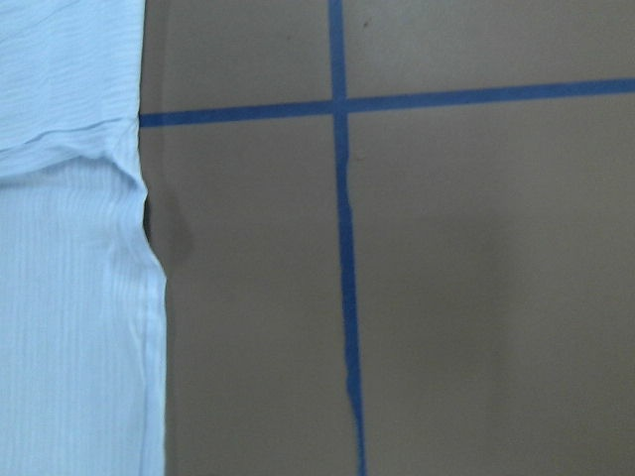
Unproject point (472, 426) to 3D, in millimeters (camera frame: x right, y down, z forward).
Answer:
(97, 121, 290)

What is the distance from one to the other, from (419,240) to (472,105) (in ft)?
0.319

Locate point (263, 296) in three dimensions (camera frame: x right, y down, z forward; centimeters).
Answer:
(-3.7, 4.0, 30.9)

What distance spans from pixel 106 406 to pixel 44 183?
0.535ft

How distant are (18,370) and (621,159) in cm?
43.0

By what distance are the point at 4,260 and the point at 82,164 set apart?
0.088 meters

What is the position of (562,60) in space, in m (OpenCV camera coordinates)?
(0.161, -0.116, 0.303)

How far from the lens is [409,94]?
12.24 inches

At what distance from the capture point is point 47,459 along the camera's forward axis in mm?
311

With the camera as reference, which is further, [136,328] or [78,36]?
[78,36]

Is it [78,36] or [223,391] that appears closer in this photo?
[223,391]

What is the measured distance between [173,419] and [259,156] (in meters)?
0.187

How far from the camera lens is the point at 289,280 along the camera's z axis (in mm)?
309

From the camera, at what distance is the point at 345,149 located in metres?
0.313

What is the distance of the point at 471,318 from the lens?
0.295 m

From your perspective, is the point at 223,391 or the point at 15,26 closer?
the point at 223,391

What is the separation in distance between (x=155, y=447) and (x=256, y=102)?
243 millimetres

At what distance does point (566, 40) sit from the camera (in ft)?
0.997

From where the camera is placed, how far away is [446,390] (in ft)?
0.962

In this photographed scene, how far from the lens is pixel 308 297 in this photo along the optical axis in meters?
0.306

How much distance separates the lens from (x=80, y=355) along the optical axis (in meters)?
0.315
